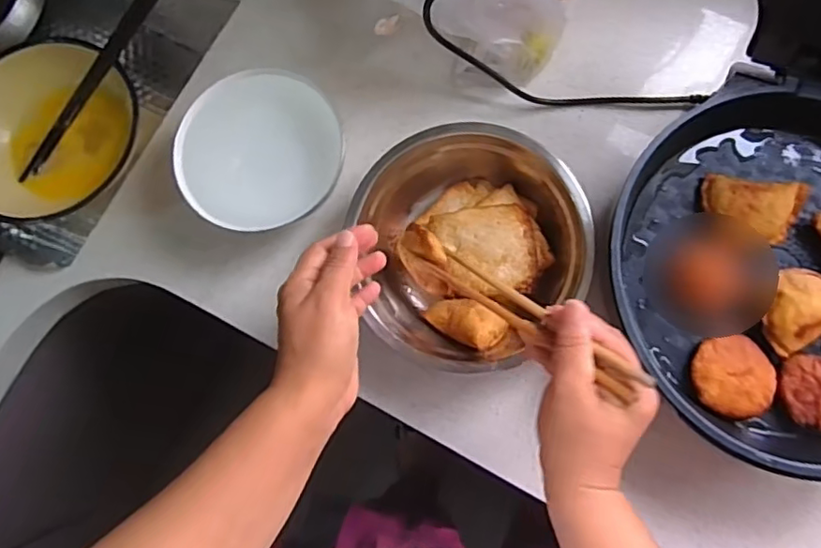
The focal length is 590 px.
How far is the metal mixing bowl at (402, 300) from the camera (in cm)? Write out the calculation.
Endpoints: (471, 121), (471, 373)
Physical size ~ 23.2 cm
Apparent size = 373 - 121 = 252 px
Distance = focal length * physical size / apparent size = 590 * 23.2 / 252 = 54.3 cm
